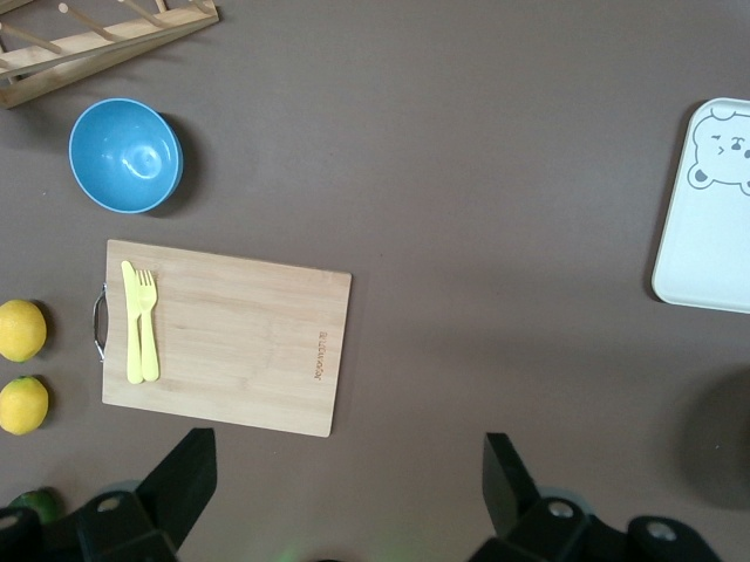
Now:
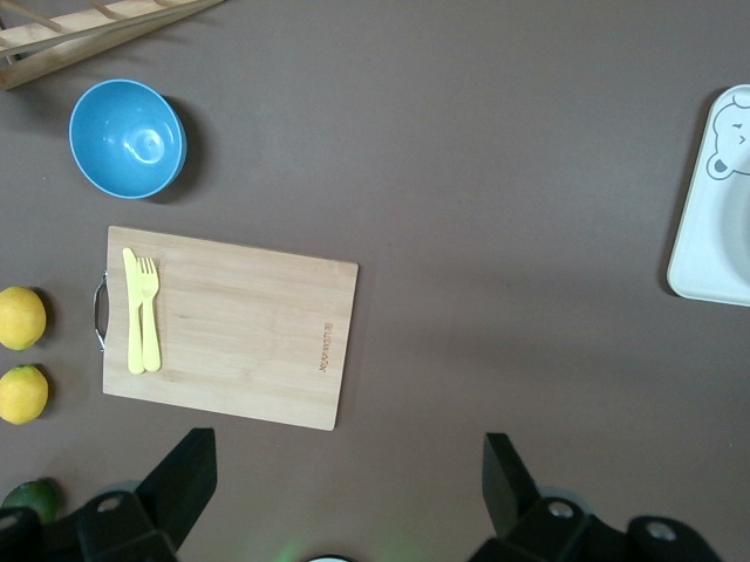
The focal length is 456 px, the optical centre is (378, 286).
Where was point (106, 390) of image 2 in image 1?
[105, 400]
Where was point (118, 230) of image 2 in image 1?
[117, 243]
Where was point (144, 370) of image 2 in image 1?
[143, 380]
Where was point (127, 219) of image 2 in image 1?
[125, 233]
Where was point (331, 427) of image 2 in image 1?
[327, 434]
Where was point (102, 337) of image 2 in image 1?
[101, 348]
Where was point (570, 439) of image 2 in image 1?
[560, 443]
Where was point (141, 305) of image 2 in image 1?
[139, 316]
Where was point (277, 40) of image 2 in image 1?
[270, 58]
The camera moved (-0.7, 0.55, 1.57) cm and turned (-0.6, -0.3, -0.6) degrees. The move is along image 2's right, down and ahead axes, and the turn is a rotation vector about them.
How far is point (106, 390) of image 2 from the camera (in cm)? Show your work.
Same point in image 1: (105, 400)
Lens distortion: small
Without the rotation = (105, 400) rotated by (0.6, 0.3, 0.6) degrees = (108, 392)
Shift in x = 108 - 106 = 2 px, too small to triangulate
Depth by eye ≈ 63.7 cm
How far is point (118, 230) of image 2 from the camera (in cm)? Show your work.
Same point in image 1: (117, 243)
Lens distortion: small
Without the rotation = (117, 243) rotated by (0.6, 0.3, 0.6) degrees = (120, 236)
Shift in y = 236 - 230 = 6 px, too small to triangulate
Depth by eye ≈ 59.1 cm
